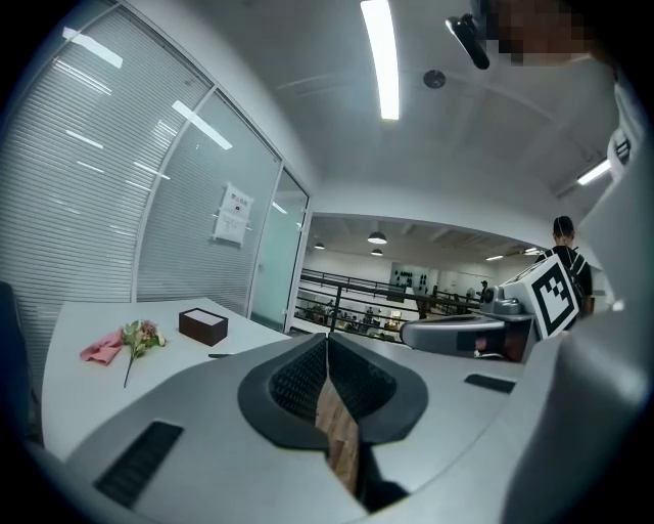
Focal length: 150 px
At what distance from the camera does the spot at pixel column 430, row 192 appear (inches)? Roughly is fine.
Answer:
approximately 85 in
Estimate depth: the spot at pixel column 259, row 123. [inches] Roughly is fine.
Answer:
approximately 47 in
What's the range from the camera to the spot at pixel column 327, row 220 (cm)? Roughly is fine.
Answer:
approximately 478 cm
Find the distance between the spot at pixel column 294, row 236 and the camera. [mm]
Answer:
approximately 2479 mm
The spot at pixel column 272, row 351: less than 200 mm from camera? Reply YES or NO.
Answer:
YES
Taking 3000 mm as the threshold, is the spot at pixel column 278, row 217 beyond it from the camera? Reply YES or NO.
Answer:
NO
